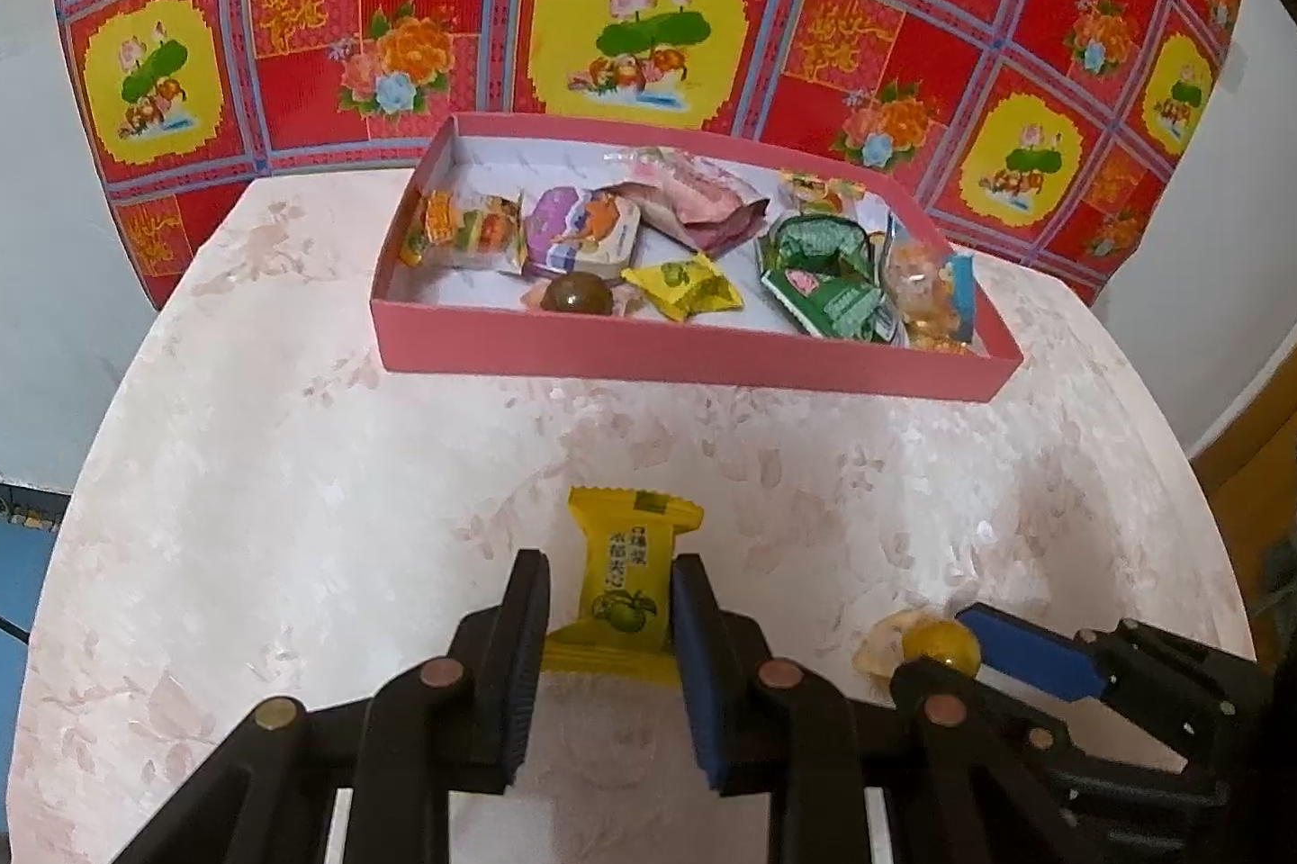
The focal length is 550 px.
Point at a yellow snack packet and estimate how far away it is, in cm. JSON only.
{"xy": [623, 629], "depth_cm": 11.2}
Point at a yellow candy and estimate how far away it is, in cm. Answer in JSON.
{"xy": [948, 642], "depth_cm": 13.0}
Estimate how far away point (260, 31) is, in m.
0.20
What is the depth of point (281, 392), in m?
0.17
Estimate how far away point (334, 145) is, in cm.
26.6
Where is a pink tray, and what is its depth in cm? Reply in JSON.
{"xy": [423, 337], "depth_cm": 17.5}
